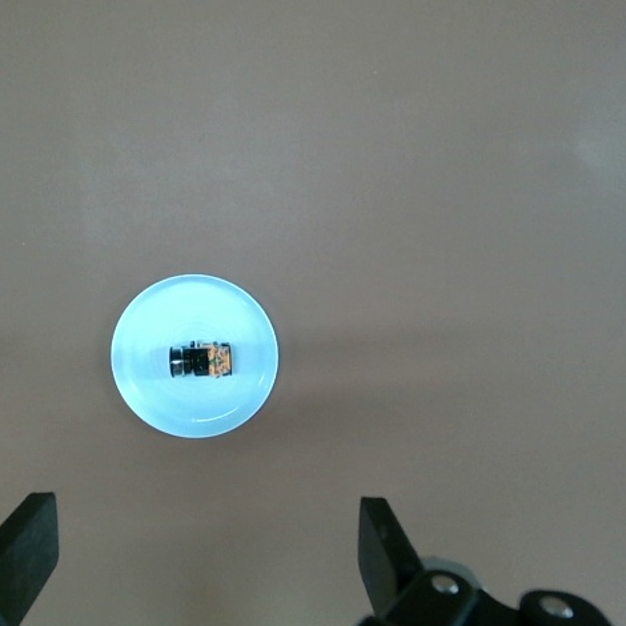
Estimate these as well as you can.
Query: What is the lateral distance, with direction, from the gripper tips to the light blue plate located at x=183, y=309? Round it.
Result: left by 6 cm
Query: how much further does the gripper need to advance to be level with the light blue plate
Round it.
Result: 42 cm
